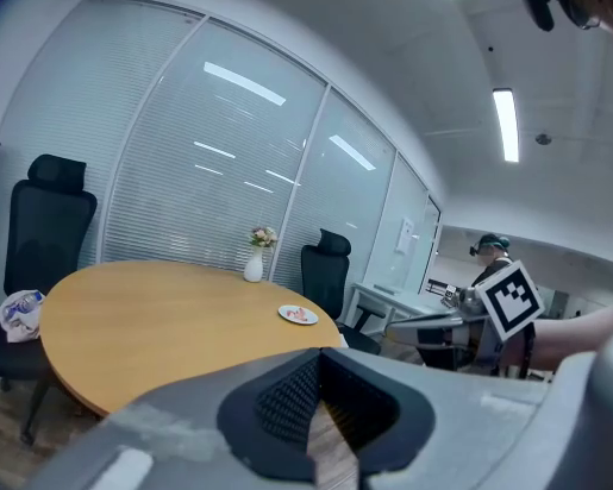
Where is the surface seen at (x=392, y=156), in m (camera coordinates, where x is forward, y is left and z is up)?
(1.767, -0.935, 0.991)

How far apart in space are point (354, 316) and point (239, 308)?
4.822ft

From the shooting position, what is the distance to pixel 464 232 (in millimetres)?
2645

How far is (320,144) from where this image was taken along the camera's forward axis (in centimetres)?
128.1

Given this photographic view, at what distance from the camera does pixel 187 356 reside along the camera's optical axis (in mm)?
283

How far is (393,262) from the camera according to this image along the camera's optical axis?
2083 mm

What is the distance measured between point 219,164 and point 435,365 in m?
1.216

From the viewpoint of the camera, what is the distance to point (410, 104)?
183.7cm

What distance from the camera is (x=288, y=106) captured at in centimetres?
109.8

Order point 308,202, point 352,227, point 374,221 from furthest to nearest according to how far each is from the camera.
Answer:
point 374,221 > point 352,227 > point 308,202

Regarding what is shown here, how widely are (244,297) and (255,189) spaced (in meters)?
0.704

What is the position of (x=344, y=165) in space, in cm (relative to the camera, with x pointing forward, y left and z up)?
(143.4, -31.6, 67.1)

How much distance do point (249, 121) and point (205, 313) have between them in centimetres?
110.8

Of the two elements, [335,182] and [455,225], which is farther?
[455,225]

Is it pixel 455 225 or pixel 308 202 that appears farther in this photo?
pixel 455 225

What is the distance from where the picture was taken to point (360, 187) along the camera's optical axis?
1569mm

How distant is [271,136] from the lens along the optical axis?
108.6 cm

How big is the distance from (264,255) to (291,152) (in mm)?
729

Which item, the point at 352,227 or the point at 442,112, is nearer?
the point at 352,227

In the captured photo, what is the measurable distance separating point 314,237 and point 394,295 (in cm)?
94.1

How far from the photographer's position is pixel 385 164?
171.9 centimetres

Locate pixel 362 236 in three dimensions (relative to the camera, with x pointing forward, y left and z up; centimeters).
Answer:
(168.6, -53.9, 8.9)

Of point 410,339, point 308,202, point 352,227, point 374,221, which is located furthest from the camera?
point 374,221
